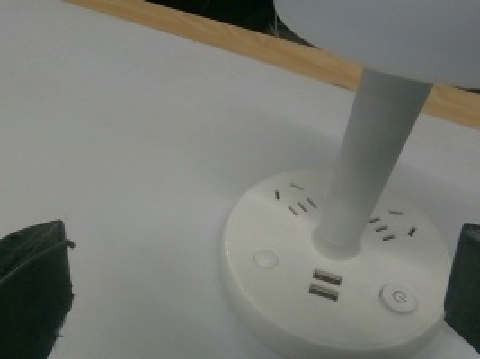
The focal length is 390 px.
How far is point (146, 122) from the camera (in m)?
0.317
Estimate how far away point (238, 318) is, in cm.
20.7
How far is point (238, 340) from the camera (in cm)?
19.9
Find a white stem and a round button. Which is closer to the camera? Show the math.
White stem: at (391, 96), depth ≈ 13.3 cm
Round button: at (398, 298), depth ≈ 18.0 cm
Comparison: 13.3 < 18.0
Closer: white stem
